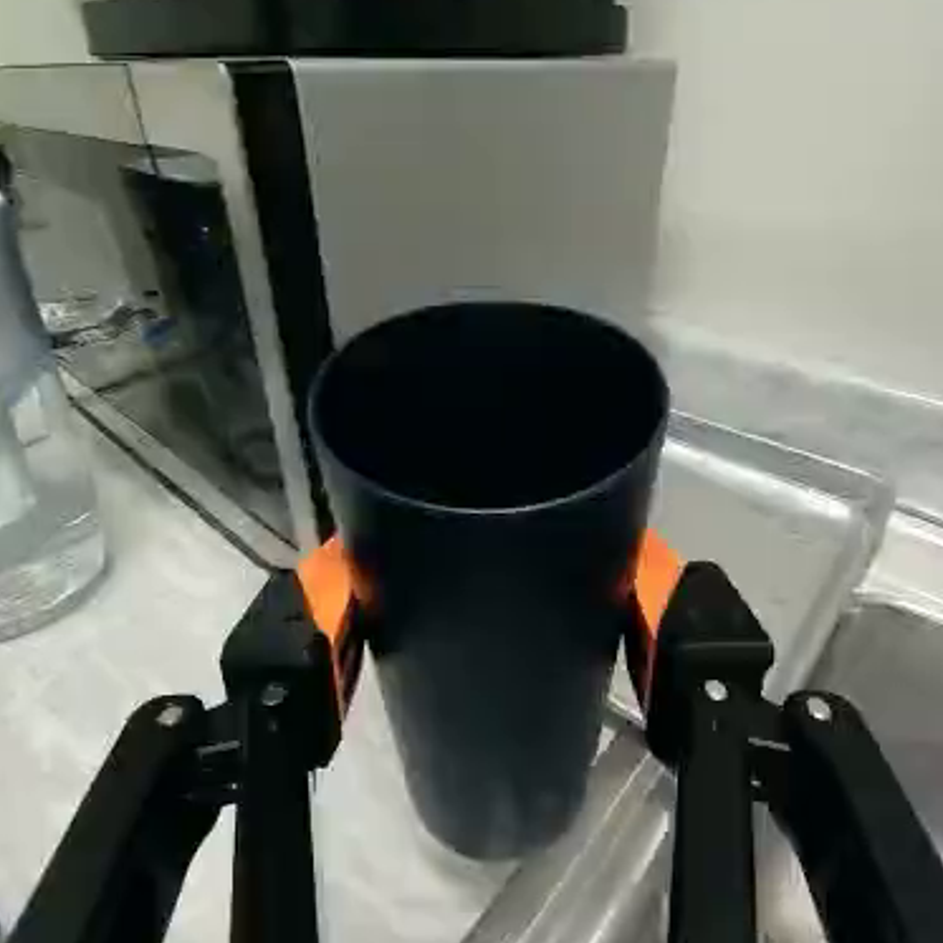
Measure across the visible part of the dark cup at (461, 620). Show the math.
Physical span ≈ 16.0 cm
Edge pixels: (434, 836), (502, 302)
Span in the image = sqrt((502 - 434)^2 + (836 - 302)^2) = 538 px
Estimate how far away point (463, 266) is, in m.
0.350
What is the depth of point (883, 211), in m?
0.461
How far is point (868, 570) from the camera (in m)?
0.432
